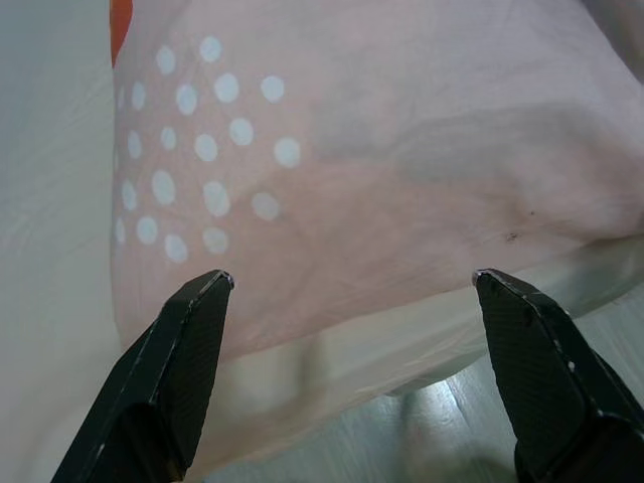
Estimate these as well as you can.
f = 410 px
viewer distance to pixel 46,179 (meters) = 0.339
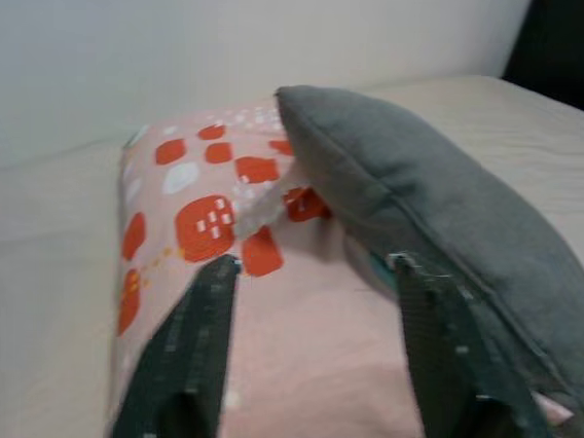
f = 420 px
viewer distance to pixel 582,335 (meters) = 0.326
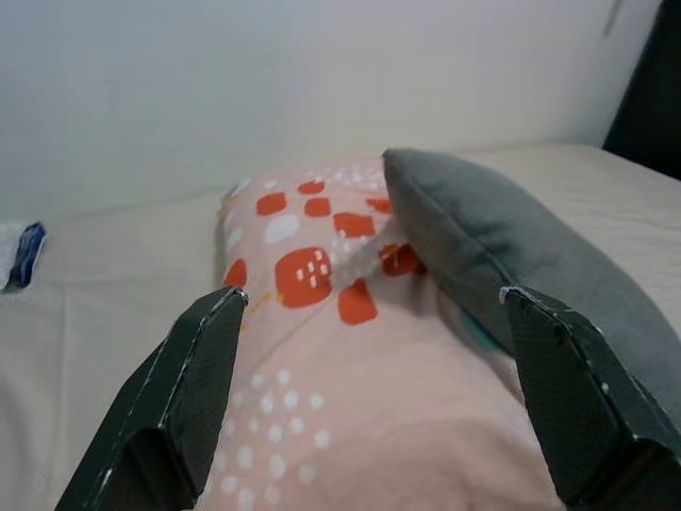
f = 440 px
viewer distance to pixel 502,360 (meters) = 0.387
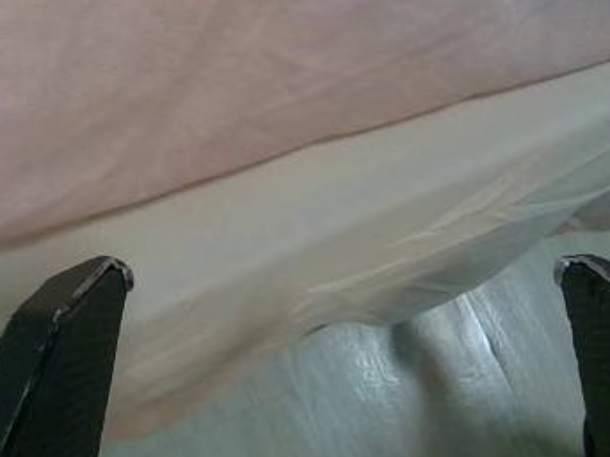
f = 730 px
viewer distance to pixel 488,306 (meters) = 0.721
